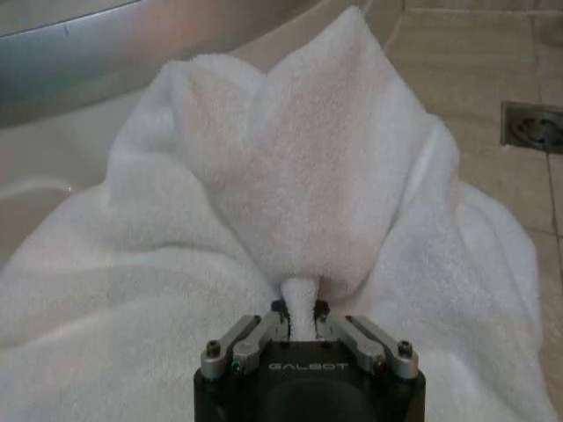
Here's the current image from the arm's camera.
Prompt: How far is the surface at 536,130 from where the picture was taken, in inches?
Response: approximately 26.0 in

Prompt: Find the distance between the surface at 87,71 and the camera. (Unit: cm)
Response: approximately 25.9 cm

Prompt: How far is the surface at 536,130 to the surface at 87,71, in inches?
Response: approximately 34.1 in

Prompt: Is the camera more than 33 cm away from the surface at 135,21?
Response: no

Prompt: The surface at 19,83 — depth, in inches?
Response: approximately 10.1 in

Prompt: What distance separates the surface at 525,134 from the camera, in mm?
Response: approximately 660 mm

